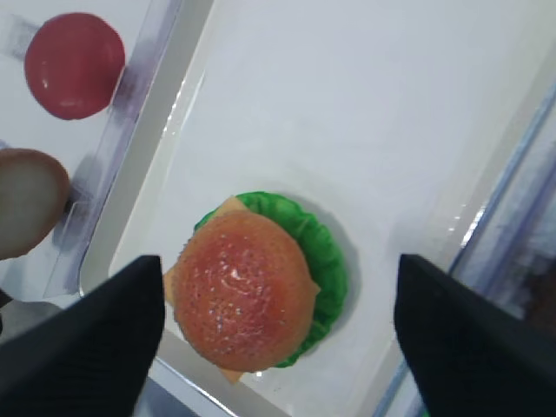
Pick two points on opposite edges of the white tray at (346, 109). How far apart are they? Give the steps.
True span ≈ 24.0 cm
Edge pixels: (167, 121), (461, 242)
Span in the image = sqrt((461 - 167)^2 + (242 - 121)^2) = 318 px
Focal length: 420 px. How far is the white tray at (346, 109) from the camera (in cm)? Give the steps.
Depth = focal length * true span / span in the image = 420 * 24.0 / 318 = 31.7 cm
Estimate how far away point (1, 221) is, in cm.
33.5
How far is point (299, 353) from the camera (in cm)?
28.2
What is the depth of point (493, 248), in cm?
26.5
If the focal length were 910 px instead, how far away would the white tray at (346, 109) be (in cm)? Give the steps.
Depth = focal length * true span / span in the image = 910 * 24.0 / 318 = 68.7 cm
